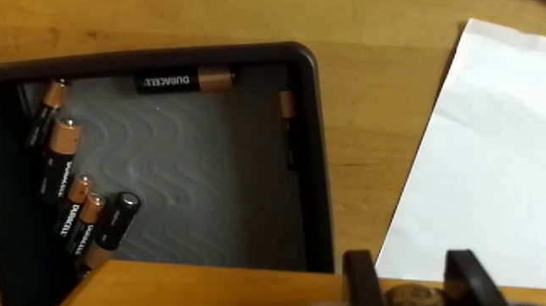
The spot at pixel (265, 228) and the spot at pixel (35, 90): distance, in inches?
5.4 in
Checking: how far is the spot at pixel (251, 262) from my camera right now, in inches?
13.7 in
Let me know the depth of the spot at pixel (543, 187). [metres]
0.323 m
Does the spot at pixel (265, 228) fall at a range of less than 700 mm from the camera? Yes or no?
yes
